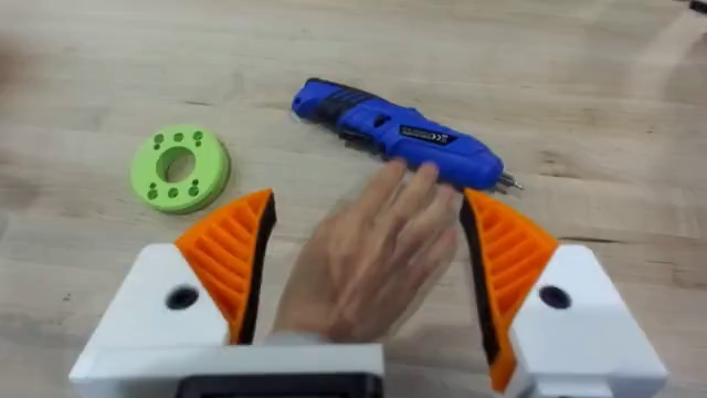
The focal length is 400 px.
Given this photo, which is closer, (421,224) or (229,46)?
(421,224)

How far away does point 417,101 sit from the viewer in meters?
0.404

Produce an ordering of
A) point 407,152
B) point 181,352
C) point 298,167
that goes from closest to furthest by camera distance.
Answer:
point 181,352, point 407,152, point 298,167

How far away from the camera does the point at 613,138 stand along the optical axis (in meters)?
0.395

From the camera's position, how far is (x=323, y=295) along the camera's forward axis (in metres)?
0.270

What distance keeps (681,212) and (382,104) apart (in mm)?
311

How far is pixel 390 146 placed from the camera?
0.371 metres

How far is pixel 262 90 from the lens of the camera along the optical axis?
1.349 feet

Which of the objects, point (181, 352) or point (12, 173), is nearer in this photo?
point (181, 352)

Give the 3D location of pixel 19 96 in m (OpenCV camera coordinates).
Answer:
(-0.357, -0.102, 0.425)

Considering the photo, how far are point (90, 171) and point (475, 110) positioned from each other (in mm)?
404

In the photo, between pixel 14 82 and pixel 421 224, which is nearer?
pixel 421 224

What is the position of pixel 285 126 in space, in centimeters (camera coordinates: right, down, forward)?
(-7.4, -6.8, 41.2)

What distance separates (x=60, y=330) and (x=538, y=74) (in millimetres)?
564

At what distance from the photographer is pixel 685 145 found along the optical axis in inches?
15.44

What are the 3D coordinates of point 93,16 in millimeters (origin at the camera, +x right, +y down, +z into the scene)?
(-274, -183, 416)

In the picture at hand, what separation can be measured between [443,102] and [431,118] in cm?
2.0

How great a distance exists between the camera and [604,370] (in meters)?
0.101

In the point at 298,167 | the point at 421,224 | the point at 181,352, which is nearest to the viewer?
the point at 181,352

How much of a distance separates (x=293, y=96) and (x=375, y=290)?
220 mm

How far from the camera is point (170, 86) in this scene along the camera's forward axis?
0.416 m

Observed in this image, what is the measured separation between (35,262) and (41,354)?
100mm

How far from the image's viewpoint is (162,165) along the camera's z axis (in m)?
0.404
